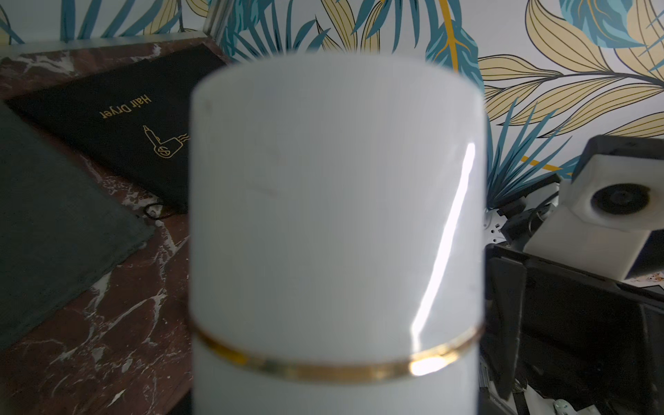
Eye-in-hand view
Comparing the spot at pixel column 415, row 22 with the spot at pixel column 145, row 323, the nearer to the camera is the spot at pixel column 145, row 323.
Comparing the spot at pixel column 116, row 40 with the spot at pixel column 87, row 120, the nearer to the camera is the spot at pixel column 87, row 120.
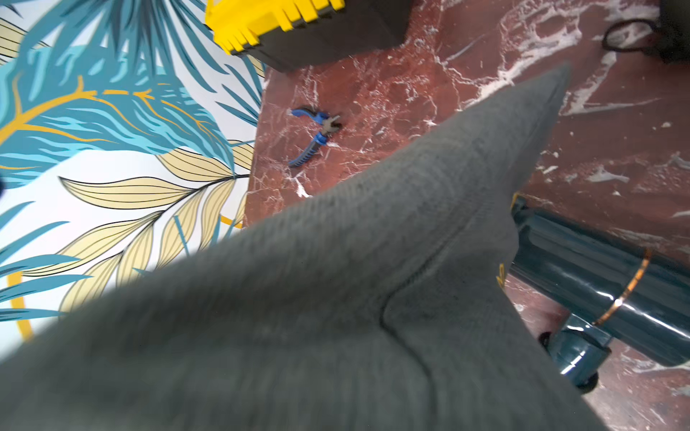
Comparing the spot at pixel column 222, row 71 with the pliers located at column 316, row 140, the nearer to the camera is the pliers located at column 316, row 140.
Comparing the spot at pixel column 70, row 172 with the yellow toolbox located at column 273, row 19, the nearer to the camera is the yellow toolbox located at column 273, row 19.
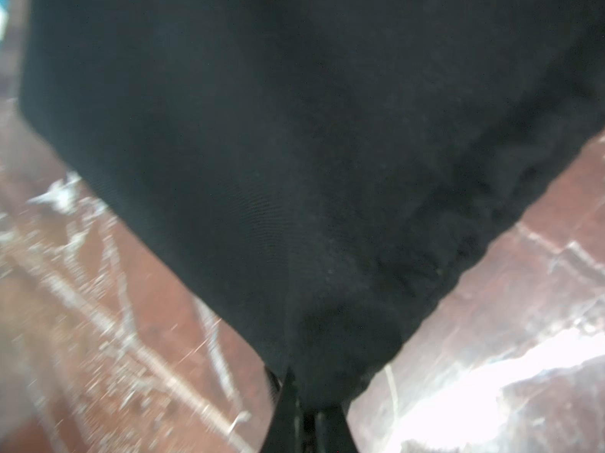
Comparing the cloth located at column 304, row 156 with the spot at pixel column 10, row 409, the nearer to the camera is the cloth located at column 304, row 156.
